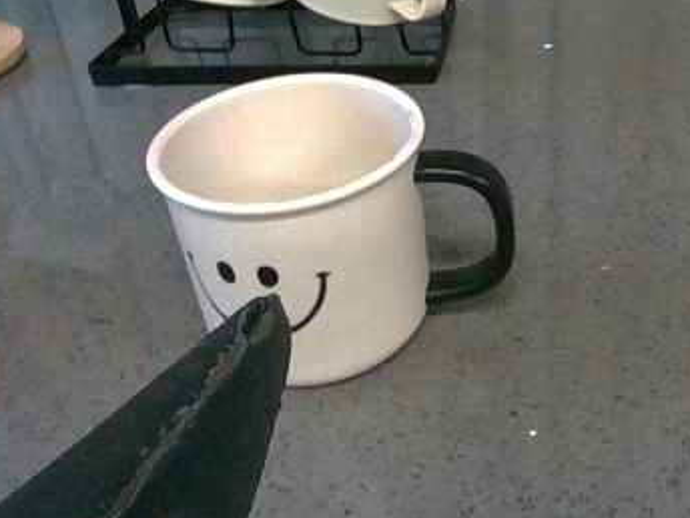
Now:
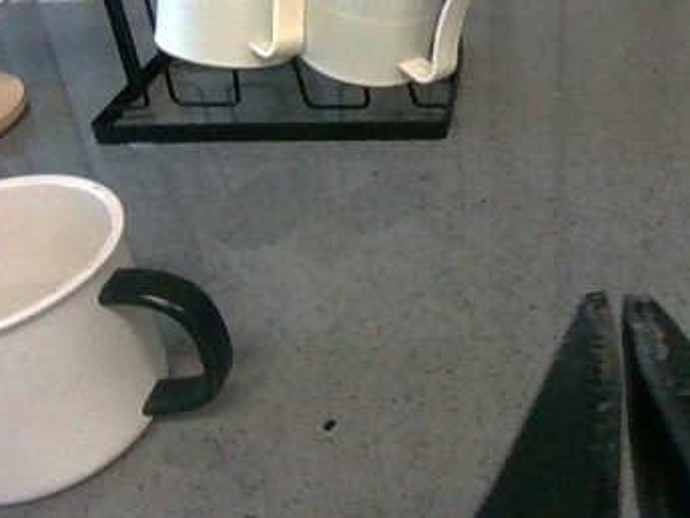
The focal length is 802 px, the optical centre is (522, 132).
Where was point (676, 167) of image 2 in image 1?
[662, 109]
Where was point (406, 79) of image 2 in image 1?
[397, 18]
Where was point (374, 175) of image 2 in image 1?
hidden
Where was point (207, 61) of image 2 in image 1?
out of view
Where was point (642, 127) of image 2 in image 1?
[630, 75]
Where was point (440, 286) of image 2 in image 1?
[424, 208]
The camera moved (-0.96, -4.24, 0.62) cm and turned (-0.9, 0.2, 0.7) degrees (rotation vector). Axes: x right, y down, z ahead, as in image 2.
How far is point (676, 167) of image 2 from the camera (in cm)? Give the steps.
Same point in image 1: (662, 109)
Lens distortion: small
Corrected for the turn = (662, 109) rotated by (0.9, -0.2, -0.7) degrees = (659, 95)
Shift in y = 95 - 167 = -72 px
Pixels from centre = 95 - 132 = -37 px
Depth = (focal length * move down - pixels from centre * move ahead) / shift = (802 * (-4.24) - (-37) * 0.62) / (-72) = (-3400.48 - (-22.94)) / (-72) = -3377.54 / (-72) = 46.9 cm
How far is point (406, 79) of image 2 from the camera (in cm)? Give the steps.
Same point in image 1: (397, 18)
Lens distortion: small
Corrected for the turn = (397, 18) rotated by (0.9, -0.2, -0.7) degrees = (392, 7)
Shift in y = 7 - 79 = -72 px
Pixels from centre = 7 - 132 = -125 px
Depth = (focal length * move down - pixels from centre * move ahead) / shift = (802 * (-4.24) - (-125) * 0.62) / (-72) = (-3400.48 - (-77.5)) / (-72) = -3322.98 / (-72) = 46.2 cm
